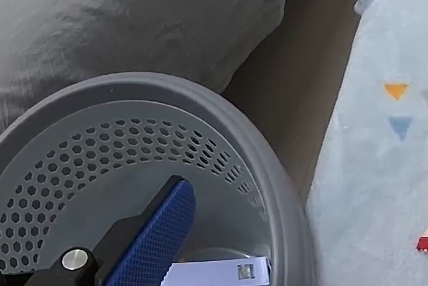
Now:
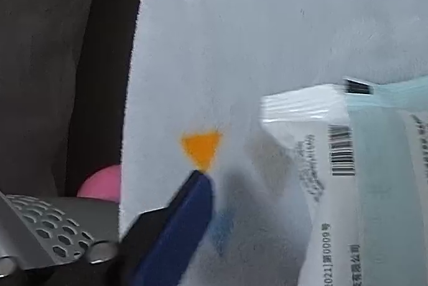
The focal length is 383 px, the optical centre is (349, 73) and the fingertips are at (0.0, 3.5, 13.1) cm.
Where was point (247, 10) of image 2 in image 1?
[419, 42]
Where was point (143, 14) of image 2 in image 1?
[361, 36]
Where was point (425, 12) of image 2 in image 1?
out of view
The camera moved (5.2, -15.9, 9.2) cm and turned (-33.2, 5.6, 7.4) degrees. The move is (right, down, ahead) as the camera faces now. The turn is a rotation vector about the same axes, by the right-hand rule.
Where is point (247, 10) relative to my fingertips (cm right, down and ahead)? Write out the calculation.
In image 1: (419, 42)
Lens distortion: small
Corrected for the turn = (419, 42) rotated by (33.2, -5.6, -7.4) degrees = (370, -231)
Disparity in y = -231 − 10 = -241 px
Pixels from centre = -231 − 73 = -304 px
Depth = (focal length × move down − pixels from centre × move ahead) / disparity = (383 × (-15.9) − (-304) × 9.2) / (-241) = (-6089.7 − (-2796.8)) / (-241) = -3292.9 / (-241) = 13.7 cm
Right of the camera = (x − centre x) × depth / focal length = (247 − 349) × 13.7 / 383 = -3.6 cm
Down from the camera = (y − centre y) × depth / focal length = (10 − 73) × 13.7 / 383 = -2.3 cm
Offset = (right, down, depth) − fingertips = (-3.6, -2.3, 13.7) − (0.0, 3.5, 13.1) = (-3.6, -5.8, 0.6) cm
Between the fingers? no
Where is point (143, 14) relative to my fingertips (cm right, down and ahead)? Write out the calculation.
In image 1: (361, 36)
Lens distortion: noticeable, but triangulation still works here
Corrected for the turn = (361, 36) rotated by (33.2, -5.6, -7.4) degrees = (297, -233)
Disparity in y = -233 − 14 = -247 px
Pixels from centre = -233 − 73 = -306 px
Depth = (focal length × move down − pixels from centre × move ahead) / disparity = (383 × (-15.9) − (-306) × 9.2) / (-247) = (-6089.7 − (-2815.2)) / (-247) = -3274.5 / (-247) = 13.3 cm
Right of the camera ≈ -8.1 cm
Down from the camera ≈ -2.3 cm
Offset = (right, down, depth) − fingertips = (-8.1, -2.3, 13.3) − (0.0, 3.5, 13.1) = (-8.1, -5.8, 0.2) cm
Between the fingers? no
